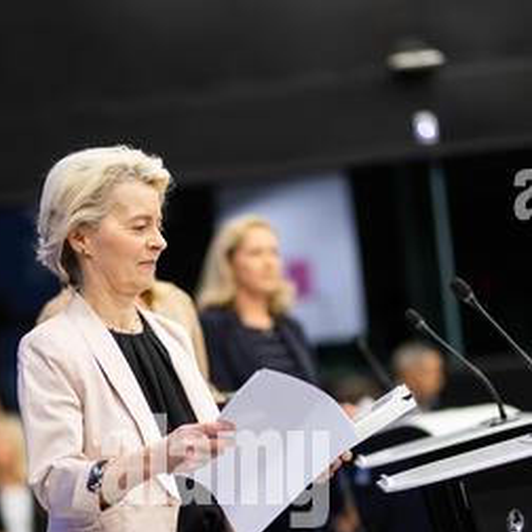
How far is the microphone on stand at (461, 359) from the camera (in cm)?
887.7
